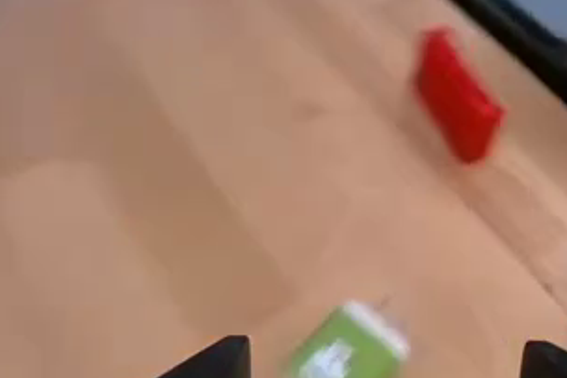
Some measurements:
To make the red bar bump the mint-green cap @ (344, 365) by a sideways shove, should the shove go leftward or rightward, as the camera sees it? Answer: leftward
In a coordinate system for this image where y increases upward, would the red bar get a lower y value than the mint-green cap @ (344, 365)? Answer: no
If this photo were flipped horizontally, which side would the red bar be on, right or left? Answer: left
